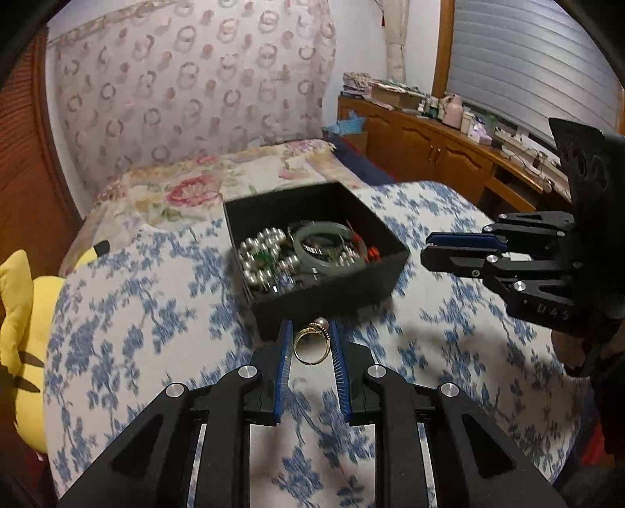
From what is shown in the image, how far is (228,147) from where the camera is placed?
1746 mm

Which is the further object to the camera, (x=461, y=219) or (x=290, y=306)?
(x=461, y=219)

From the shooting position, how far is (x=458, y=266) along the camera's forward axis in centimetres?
12.5

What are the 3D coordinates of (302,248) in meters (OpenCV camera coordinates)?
(-0.010, -0.016, 0.221)

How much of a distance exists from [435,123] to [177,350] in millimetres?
1734

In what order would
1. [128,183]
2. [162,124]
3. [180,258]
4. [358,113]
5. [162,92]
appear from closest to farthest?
[180,258] → [128,183] → [162,92] → [162,124] → [358,113]

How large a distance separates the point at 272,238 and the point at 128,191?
107.4 cm

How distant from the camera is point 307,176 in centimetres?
99.9

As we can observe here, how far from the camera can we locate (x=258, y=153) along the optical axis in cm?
117.8

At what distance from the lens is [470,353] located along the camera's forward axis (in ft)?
0.579

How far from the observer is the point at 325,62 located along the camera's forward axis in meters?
1.487

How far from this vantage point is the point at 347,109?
179.4 cm

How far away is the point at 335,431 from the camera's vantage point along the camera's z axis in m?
0.136

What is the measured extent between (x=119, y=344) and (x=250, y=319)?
13.5 centimetres

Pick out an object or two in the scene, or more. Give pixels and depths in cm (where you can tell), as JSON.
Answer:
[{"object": "pale green bangle", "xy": [328, 250]}, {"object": "open black box", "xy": [332, 289], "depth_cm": 16.6}, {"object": "gold ring", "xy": [311, 346]}, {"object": "blue-flowered quilt", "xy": [137, 313], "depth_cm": 18.7}, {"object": "yellow plush toy", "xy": [20, 332]}]

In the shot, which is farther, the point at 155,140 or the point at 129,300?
the point at 155,140

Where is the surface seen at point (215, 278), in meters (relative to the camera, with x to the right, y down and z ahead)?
(-0.096, 0.012, 0.225)

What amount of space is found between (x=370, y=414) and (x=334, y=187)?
23.4 centimetres
